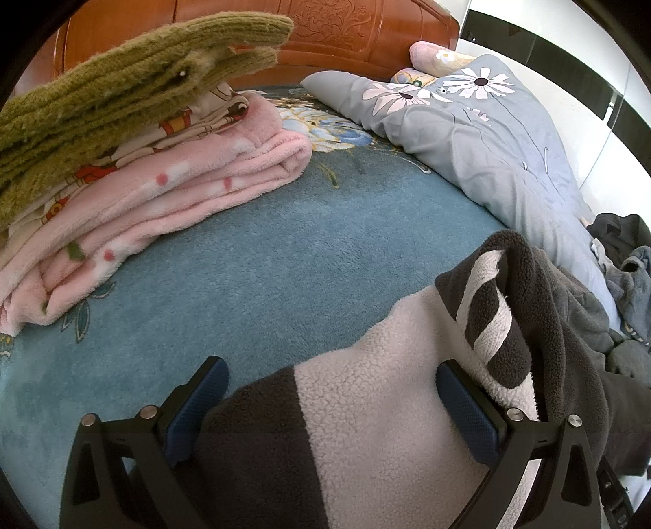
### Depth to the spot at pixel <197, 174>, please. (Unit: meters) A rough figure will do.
Its depth is about 0.15 m.

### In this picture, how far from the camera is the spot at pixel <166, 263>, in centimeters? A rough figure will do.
Looks like 14 cm.

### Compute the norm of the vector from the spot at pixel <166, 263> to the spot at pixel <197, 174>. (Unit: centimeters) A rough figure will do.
Straight line: 7 cm.

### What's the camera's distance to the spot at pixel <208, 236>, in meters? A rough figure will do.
Around 0.16 m.

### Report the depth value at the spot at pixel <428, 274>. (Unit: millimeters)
It's roughly 176 mm from the lens.

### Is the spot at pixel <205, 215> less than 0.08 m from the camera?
no

